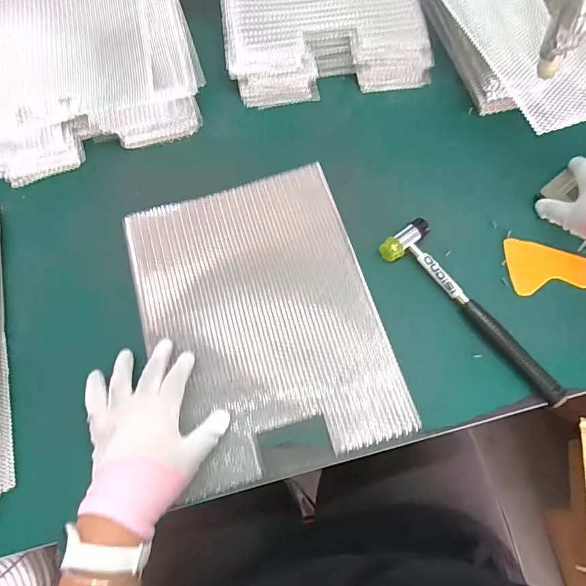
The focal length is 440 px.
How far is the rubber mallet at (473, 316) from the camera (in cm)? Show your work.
Opposite edges: (395, 233), (564, 402)
Physical size ≈ 26.2 cm
Size in the image = sqrt((564 - 395)^2 + (402 - 233)^2) = 239 px
Distance from the camera = focal length * physical size / size in the image = 440 * 26.2 / 239 = 48.2 cm
